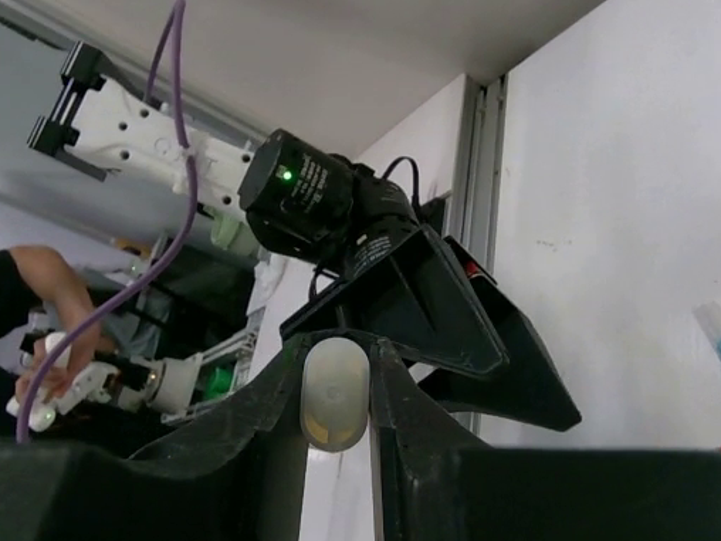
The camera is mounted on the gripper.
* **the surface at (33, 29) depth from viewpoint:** 74.8 centimeters.
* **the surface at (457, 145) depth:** 68.4 centimeters.
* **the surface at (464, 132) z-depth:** 69.5 centimeters.
